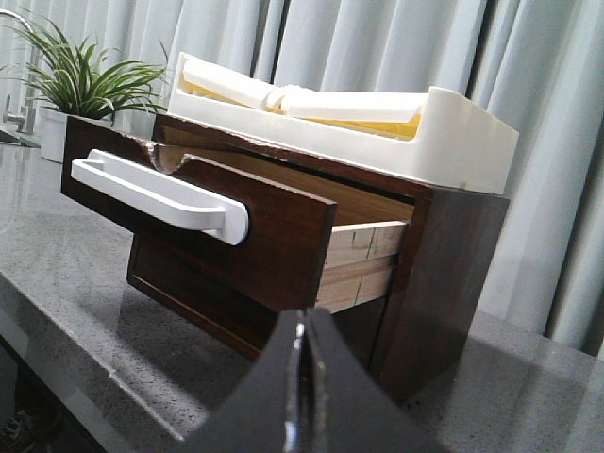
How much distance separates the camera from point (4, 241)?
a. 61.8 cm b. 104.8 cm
a. 61.8 cm
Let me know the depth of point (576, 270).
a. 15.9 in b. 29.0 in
b. 29.0 in
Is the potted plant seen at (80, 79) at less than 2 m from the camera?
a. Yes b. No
a. Yes
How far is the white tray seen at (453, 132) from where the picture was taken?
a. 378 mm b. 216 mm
a. 378 mm
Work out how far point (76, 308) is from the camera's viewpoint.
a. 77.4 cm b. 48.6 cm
b. 48.6 cm
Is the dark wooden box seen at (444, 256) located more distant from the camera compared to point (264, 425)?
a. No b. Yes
b. Yes
